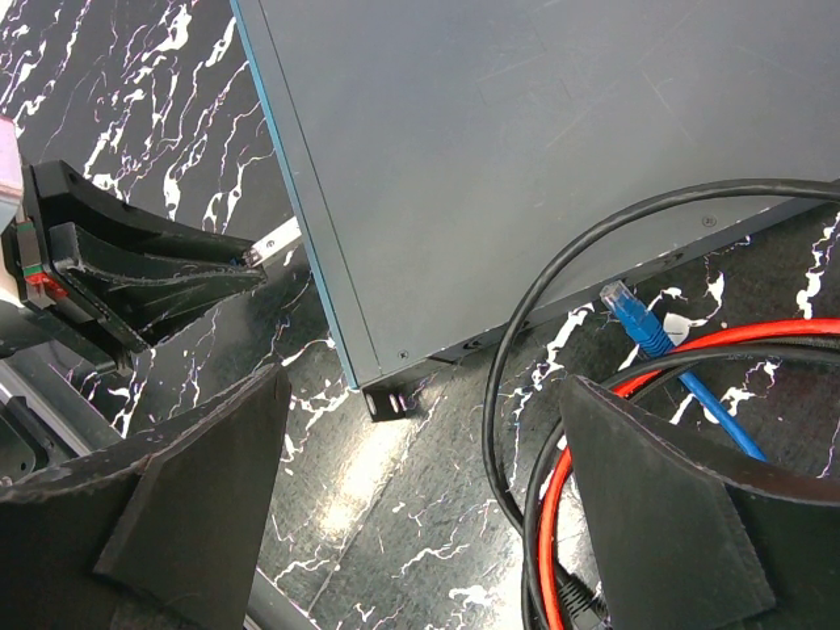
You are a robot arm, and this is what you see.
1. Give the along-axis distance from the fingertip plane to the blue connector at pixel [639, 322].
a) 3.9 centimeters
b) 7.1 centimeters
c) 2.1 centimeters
b) 7.1 centimeters
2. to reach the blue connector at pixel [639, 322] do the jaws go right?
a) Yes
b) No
a) Yes
